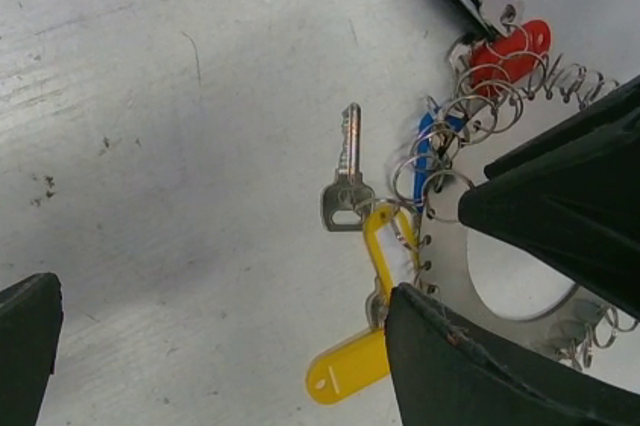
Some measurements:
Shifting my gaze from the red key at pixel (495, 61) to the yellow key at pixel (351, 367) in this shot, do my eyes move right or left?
left

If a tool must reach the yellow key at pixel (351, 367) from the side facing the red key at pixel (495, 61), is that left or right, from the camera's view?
right

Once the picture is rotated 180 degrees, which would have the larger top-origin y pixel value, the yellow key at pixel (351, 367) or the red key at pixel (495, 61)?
the red key

